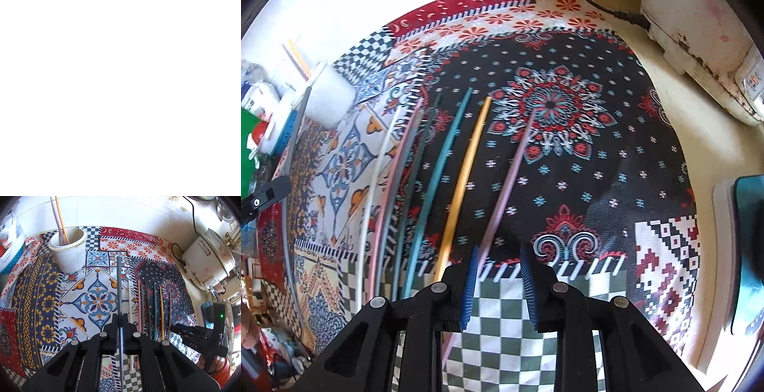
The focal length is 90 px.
**Estimate the camera's range to pixel x=113, y=357. Give it in centimetres.**
16.5 cm.

**Estimate the camera's range to the counter at x=105, y=215. Give it in centimetres.**
23.6 cm.

**Estimate the camera's range to the white cup at x=68, y=248. Give it in centimetres.**
14.3 cm.

**Estimate the camera's range to the grey chopstick at x=118, y=286. Give it in centimetres.**
13.5 cm.

**Estimate the camera's range to pixel x=59, y=228. Give it in centimetres.**
14.2 cm.

